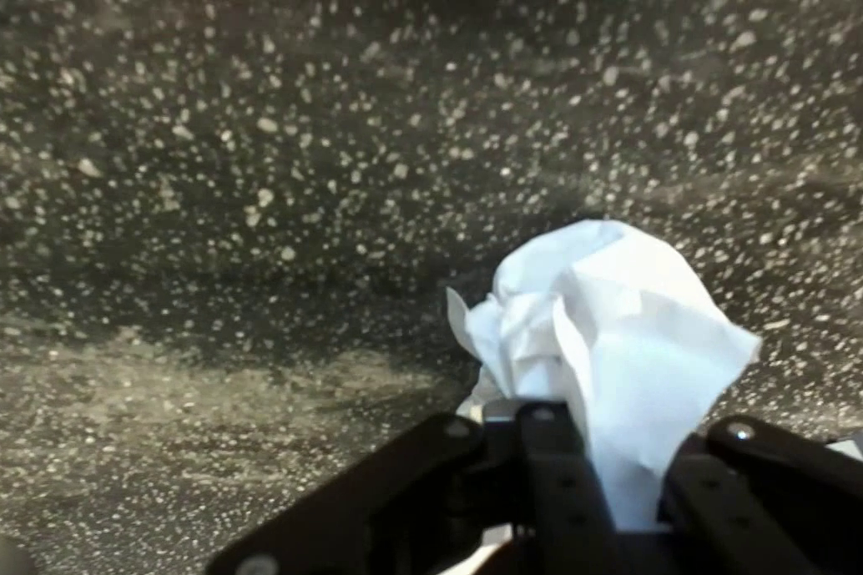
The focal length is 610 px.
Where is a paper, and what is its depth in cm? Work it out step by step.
Location: (599, 332)
Edges: (495, 274), (695, 427)
Size in the image = sqrt((695 - 495)^2 + (427 - 274)^2) = 252 px
Physical size: about 5.7 cm
Depth = focal length * physical size / size in the image = 610 * 5.7 / 252 = 13.8 cm
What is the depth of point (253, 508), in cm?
23.8
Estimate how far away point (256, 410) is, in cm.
20.0
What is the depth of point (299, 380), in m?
0.191
